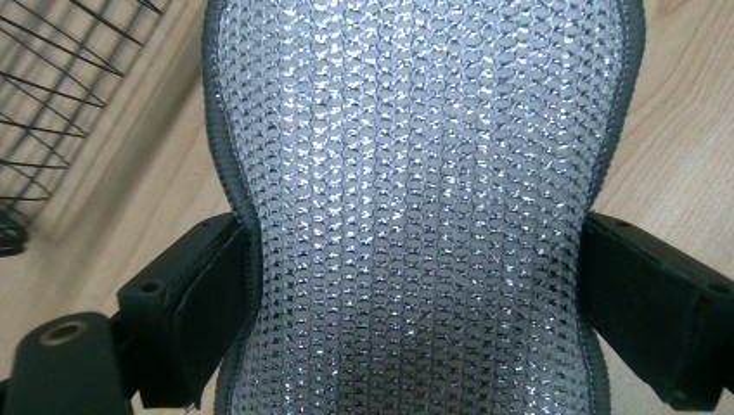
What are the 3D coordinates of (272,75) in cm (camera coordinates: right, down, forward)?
(-1.9, -2.6, 7.4)

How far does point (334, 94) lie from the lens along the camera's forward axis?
0.240 feet

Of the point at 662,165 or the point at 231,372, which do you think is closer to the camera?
the point at 231,372

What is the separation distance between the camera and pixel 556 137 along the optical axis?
75mm

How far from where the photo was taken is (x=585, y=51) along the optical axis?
0.072 metres

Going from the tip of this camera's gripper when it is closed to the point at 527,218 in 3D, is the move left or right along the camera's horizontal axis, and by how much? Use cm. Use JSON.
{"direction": "right", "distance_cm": 2.3}

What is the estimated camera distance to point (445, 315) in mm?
79

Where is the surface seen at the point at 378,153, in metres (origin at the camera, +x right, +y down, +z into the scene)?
(0.002, -0.011, 0.075)

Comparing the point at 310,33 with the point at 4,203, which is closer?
the point at 310,33

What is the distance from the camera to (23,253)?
13.9cm

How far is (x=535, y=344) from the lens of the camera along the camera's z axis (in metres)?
0.082

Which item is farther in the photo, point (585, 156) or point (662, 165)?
point (662, 165)

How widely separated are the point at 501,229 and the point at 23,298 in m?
0.184

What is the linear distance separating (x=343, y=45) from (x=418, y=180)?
30mm

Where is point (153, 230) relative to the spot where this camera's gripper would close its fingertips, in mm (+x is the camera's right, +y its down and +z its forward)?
(-92, 1, 31)

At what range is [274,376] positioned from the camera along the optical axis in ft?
0.268

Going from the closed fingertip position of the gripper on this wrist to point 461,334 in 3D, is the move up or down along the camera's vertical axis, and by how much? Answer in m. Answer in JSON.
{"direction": "down", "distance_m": 0.020}

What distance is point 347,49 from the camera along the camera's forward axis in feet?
0.236

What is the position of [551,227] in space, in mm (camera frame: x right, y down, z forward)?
(38, 4, 78)

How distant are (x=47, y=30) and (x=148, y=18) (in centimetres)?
4.0

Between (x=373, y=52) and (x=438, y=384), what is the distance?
0.232ft

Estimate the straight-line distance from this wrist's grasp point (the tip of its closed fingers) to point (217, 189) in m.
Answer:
0.073

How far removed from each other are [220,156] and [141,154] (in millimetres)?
86

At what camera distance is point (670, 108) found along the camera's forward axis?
0.424ft

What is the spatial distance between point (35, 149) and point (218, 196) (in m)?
0.077
